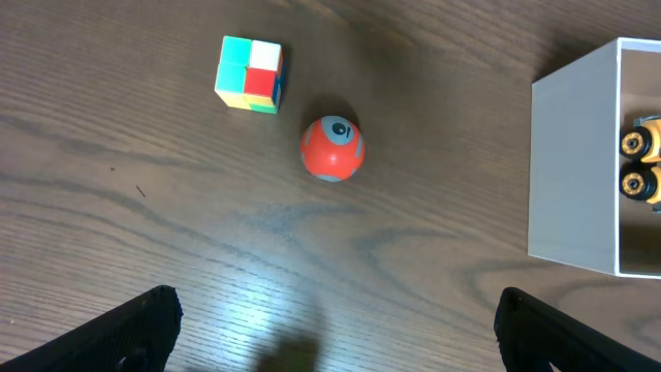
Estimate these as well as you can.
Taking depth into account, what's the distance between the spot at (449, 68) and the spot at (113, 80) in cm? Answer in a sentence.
The estimated distance from the spot at (113, 80) to the spot at (449, 68) is 34.0 cm.
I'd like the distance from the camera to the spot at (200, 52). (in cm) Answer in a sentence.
The depth of the spot at (200, 52) is 33.3 cm.
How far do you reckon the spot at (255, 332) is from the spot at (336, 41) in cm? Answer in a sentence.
The actual distance between the spot at (255, 332) and the spot at (336, 41) is close to 30.1 cm.
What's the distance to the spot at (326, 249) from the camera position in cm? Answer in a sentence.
Measured from the camera, the spot at (326, 249) is 33.4 cm away.
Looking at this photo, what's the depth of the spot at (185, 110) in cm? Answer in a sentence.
The z-distance from the camera to the spot at (185, 110) is 32.9 cm.
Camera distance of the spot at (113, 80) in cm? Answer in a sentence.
Relative to the camera, the spot at (113, 80) sits at a depth of 32.5 cm.
